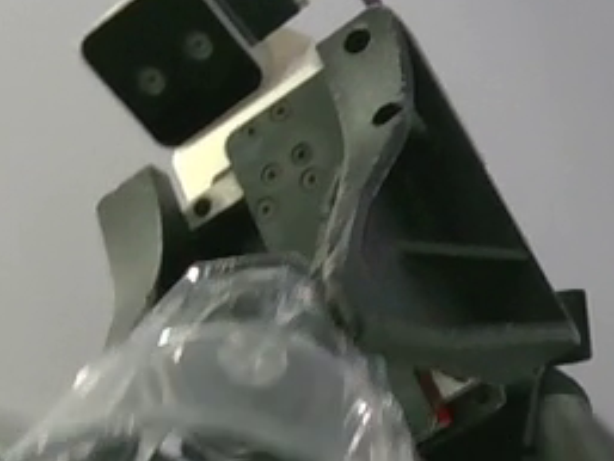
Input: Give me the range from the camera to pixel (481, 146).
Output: 0.649 m
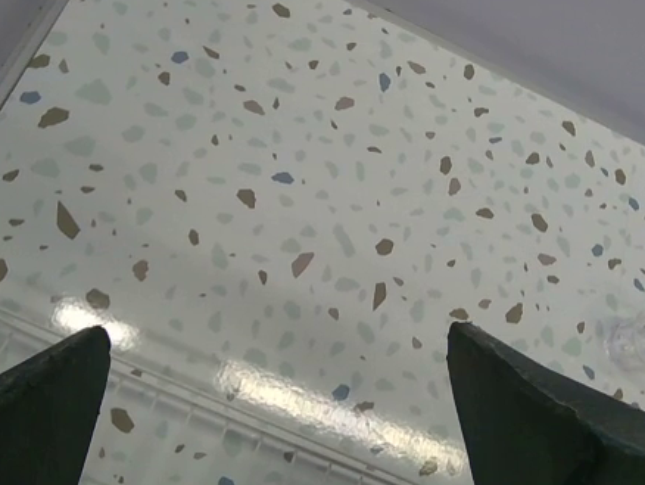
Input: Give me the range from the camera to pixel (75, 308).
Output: 0.428 m
